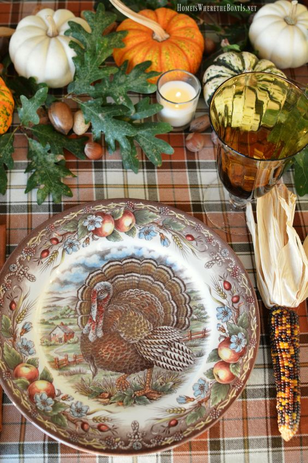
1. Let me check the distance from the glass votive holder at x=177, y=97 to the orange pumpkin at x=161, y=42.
Looks like 8.3 cm.
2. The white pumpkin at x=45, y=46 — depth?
Roughly 85.7 cm from the viewpoint.
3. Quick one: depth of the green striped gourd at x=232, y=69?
That's 86.6 cm.
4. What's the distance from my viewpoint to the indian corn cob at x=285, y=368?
About 73.9 cm from the camera.
